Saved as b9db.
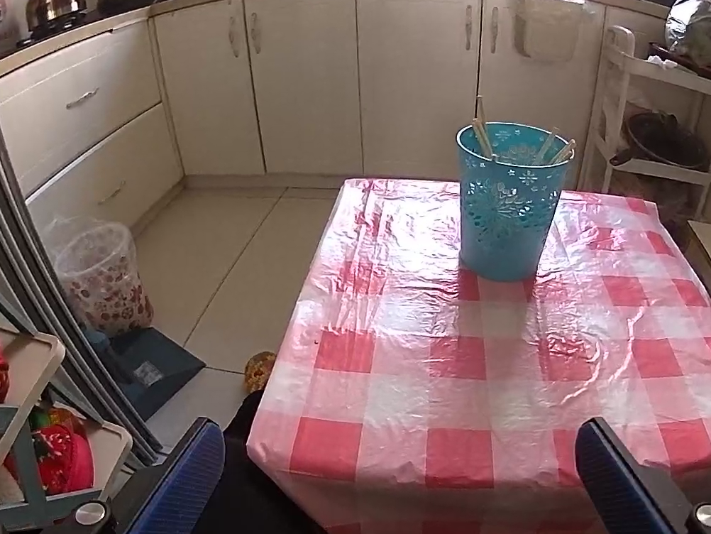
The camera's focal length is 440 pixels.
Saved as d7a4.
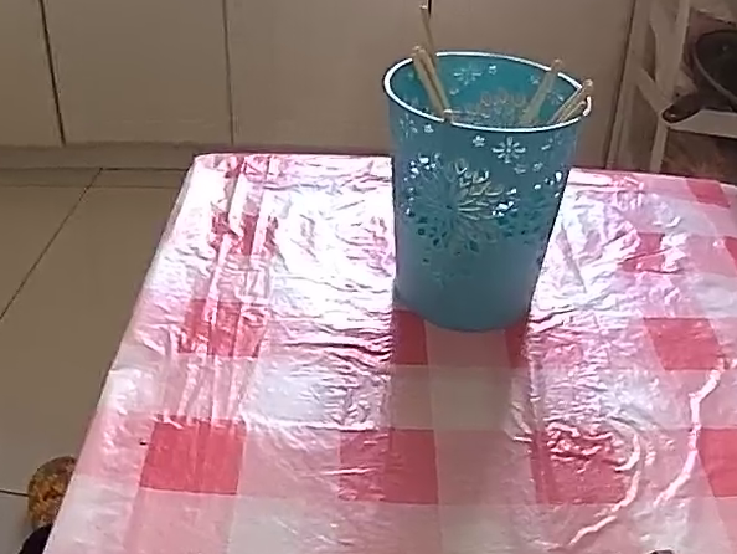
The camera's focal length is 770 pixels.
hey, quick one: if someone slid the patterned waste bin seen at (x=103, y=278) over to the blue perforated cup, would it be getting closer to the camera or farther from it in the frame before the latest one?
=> closer
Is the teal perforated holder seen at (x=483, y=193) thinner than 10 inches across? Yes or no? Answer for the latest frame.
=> Yes.
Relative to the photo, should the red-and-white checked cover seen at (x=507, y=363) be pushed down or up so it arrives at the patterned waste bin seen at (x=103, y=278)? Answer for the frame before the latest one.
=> up
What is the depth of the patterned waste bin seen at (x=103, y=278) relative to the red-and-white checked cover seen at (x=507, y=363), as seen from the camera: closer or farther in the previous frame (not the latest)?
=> farther
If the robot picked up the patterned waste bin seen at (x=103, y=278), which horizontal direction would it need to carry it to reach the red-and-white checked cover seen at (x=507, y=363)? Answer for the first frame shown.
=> right
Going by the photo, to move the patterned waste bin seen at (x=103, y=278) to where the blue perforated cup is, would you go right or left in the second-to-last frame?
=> right
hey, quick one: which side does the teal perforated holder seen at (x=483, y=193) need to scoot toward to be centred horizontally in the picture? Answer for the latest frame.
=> left
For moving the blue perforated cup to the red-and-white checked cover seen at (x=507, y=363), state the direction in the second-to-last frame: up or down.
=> down
